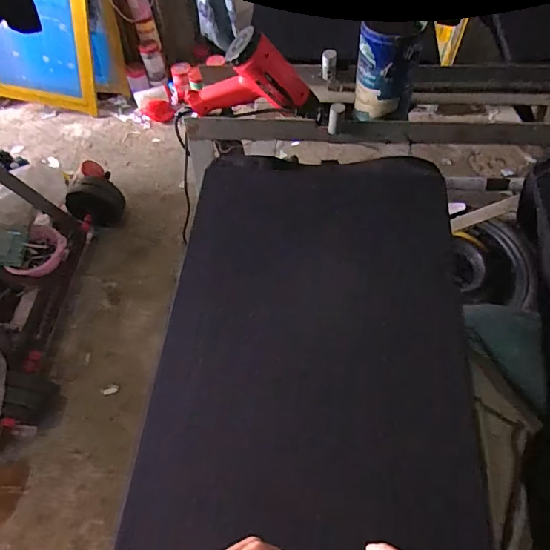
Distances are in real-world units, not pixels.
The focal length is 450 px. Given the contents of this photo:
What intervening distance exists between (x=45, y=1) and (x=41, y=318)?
1619 mm

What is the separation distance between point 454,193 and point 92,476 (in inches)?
63.47

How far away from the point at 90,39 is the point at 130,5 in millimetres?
269

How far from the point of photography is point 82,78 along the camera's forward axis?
242.8 centimetres

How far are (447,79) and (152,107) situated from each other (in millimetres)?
1808

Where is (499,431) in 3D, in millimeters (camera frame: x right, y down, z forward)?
(349, 243, 702)

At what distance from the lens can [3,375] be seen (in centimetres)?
135.2

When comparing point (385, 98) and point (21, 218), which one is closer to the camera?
point (385, 98)

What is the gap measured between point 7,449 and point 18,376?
0.224 meters

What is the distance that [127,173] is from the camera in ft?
7.321

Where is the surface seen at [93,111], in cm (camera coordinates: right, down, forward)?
(-99.6, -89.9, 247.8)

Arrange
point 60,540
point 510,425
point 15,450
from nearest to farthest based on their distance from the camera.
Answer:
point 510,425
point 60,540
point 15,450

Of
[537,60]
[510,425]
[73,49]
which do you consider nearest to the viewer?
[510,425]

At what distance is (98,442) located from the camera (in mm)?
1386

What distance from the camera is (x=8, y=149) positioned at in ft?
8.007

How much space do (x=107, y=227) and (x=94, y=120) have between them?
875mm

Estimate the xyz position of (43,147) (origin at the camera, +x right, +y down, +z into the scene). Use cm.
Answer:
(-125.7, -69.4, 244.6)

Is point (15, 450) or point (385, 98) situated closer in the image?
point (385, 98)

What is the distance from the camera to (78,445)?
1.386 m

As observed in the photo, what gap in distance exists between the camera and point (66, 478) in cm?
134.9

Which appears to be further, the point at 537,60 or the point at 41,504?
the point at 41,504

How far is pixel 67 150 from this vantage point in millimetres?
2424

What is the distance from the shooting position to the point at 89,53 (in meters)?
2.346
